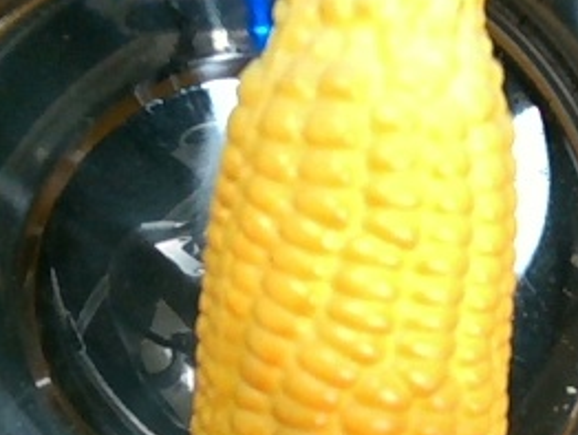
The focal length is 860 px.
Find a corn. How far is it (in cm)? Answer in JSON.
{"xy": [354, 325], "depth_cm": 10.1}
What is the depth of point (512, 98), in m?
0.219
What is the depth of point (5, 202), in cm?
21.7
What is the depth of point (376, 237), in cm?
9.9
